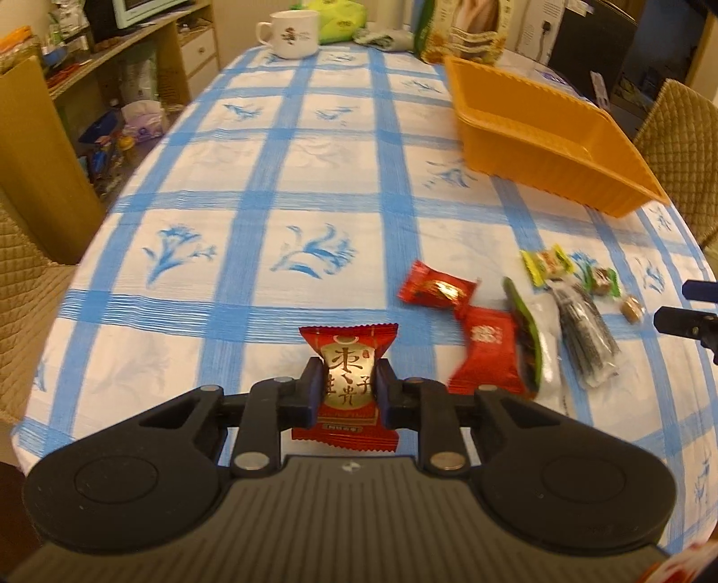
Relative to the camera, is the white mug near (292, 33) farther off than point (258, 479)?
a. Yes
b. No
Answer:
a.
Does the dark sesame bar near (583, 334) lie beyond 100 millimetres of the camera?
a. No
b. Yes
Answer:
b.
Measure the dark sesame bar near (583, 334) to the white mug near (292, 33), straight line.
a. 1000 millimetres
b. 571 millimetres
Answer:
b.
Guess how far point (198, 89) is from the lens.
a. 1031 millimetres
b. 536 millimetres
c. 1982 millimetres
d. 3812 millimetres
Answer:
a.
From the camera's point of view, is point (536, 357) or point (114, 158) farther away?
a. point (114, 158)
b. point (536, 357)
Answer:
a.
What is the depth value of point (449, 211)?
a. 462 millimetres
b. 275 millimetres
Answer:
b.
